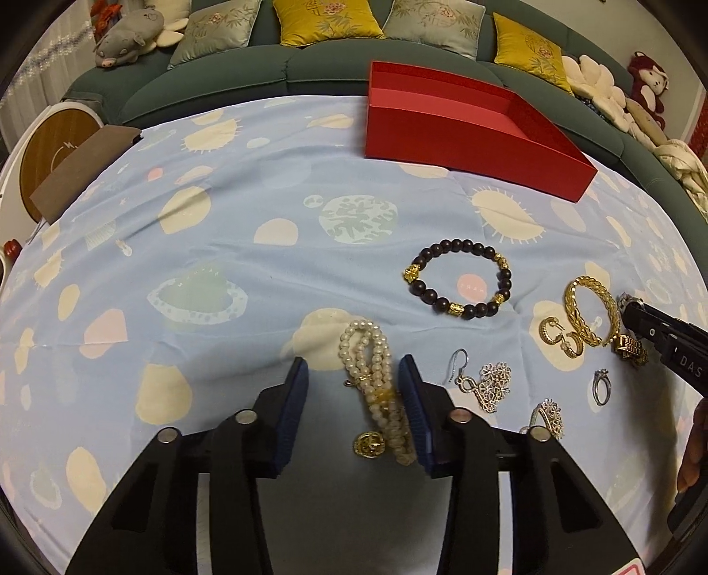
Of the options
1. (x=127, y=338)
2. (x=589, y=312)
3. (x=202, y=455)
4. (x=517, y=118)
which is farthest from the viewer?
(x=517, y=118)

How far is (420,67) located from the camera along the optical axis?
11.70 inches

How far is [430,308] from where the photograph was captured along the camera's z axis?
14.5 centimetres

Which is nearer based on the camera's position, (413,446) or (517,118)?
(413,446)

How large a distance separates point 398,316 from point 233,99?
923mm

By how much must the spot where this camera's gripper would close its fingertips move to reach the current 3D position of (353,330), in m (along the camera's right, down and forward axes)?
(-0.001, -0.019, 0.003)

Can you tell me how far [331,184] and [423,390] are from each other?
161 millimetres

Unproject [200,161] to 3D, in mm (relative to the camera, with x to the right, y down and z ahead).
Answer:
(-153, -134, 215)

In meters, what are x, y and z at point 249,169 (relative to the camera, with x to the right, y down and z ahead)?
(-0.090, -0.109, 0.203)

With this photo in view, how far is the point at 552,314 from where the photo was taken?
146 millimetres

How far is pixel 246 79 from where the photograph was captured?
605mm

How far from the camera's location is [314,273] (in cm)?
15.3

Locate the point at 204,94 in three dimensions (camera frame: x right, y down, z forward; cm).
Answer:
(-49.5, -66.4, 61.1)

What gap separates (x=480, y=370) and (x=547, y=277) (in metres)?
0.094

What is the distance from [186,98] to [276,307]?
38.28 inches

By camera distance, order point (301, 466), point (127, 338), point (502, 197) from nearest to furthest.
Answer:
point (301, 466) < point (127, 338) < point (502, 197)

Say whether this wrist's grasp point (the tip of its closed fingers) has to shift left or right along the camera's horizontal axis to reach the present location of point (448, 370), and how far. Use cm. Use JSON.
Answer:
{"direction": "right", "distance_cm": 4.6}

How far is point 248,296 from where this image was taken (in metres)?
0.143

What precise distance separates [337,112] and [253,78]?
2.107ft

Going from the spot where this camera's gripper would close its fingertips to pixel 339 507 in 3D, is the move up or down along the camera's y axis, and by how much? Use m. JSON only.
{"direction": "down", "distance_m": 0.056}

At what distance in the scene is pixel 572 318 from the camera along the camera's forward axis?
14.3cm

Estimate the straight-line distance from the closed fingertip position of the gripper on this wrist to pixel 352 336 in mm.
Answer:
16

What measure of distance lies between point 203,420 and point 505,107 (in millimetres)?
536

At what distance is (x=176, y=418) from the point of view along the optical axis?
0.339ft

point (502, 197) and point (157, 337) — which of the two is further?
point (502, 197)

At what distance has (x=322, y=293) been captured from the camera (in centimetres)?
14.6
